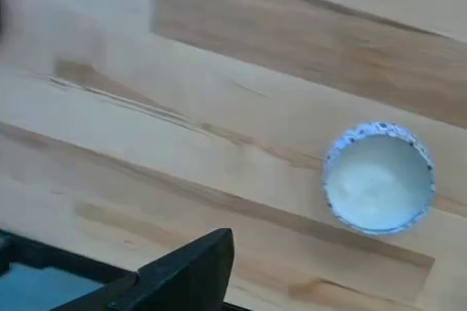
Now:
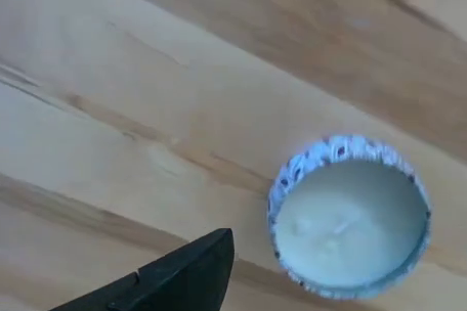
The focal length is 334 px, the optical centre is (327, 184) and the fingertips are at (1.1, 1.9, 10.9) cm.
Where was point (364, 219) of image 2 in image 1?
[387, 178]
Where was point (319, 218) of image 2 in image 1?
[357, 180]
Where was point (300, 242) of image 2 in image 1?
[346, 199]
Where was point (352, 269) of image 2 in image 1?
[385, 216]
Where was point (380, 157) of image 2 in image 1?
[386, 133]
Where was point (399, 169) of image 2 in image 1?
[402, 139]
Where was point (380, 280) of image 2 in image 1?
[405, 223]
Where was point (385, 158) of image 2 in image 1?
[390, 133]
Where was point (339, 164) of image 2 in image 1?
[361, 140]
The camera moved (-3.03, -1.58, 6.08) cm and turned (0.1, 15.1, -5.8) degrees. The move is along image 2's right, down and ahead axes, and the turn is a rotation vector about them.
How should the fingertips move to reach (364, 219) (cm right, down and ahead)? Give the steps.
Same point in image 1: (387, 178)
Lens distortion: small
Corrected for the turn = (387, 178) rotated by (-0.1, -15.1, 5.8) degrees = (299, 180)
Shift in x = 299 - 364 = -65 px
Pixels from centre = 299 - 327 = -28 px
Depth = (focal length × move right - pixels from centre × move ahead) / shift = (334 × (-3.03) - (-28) × 6.08) / (-65) = (-1012.02 - (-170.24)) / (-65) = -841.78 / (-65) = 13.0 cm
Right of the camera = (x - centre x) × depth / focal length = (364 - 327) × 13.0 / 334 = 1.4 cm
Down from the camera = (y - centre y) × depth / focal length = (219 - 184) × 13.0 / 334 = 1.4 cm
Offset = (right, down, depth) - fingertips = (1.4, 1.4, 13.0) - (1.1, 1.9, 10.9) = (0.3, -0.5, 2.1) cm
Between the fingers? no
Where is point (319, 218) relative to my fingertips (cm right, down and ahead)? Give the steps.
Same point in image 1: (357, 180)
Lens distortion: small
Corrected for the turn = (357, 180) rotated by (-0.1, -15.1, 5.8) degrees = (269, 179)
Shift in x = 269 - 319 = -50 px
Pixels from centre = 269 - 327 = -58 px
Depth = (focal length × move right - pixels from centre × move ahead) / shift = (334 × (-3.03) - (-58) × 6.08) / (-50) = (-1012.02 - (-352.64)) / (-50) = -659.38 / (-50) = 13.2 cm
Right of the camera = (x - centre x) × depth / focal length = (319 - 327) × 13.2 / 334 = -0.3 cm
Down from the camera = (y - centre y) × depth / focal length = (218 - 184) × 13.2 / 334 = 1.3 cm
Offset = (right, down, depth) - fingertips = (-0.3, 1.3, 13.2) - (1.1, 1.9, 10.9) = (-1.4, -0.6, 2.3) cm
Between the fingers? no
